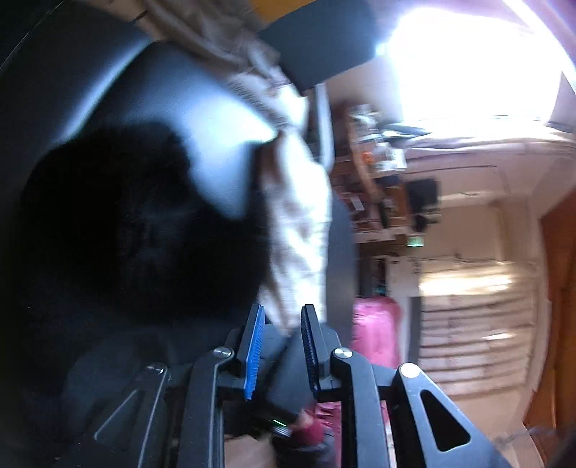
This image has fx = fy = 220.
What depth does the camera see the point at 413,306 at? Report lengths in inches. around 97.5 in
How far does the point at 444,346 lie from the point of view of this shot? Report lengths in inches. around 88.4 in
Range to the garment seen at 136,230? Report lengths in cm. around 20.8 cm
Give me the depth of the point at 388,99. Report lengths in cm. around 109.7 cm
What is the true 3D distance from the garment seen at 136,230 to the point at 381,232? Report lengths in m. around 2.024 m
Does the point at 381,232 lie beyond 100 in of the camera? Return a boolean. false
